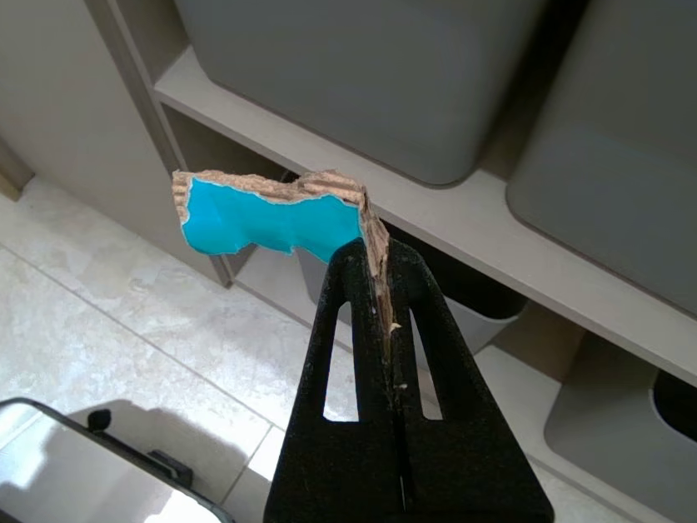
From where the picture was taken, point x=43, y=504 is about 47.2 cm away.
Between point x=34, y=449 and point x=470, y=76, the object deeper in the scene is point x=34, y=449.
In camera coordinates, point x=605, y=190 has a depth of 30.5 cm.
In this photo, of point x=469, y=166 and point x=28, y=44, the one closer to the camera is point x=469, y=166.
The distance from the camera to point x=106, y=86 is 43.4 cm.
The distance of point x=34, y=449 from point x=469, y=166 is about 46.7 cm.
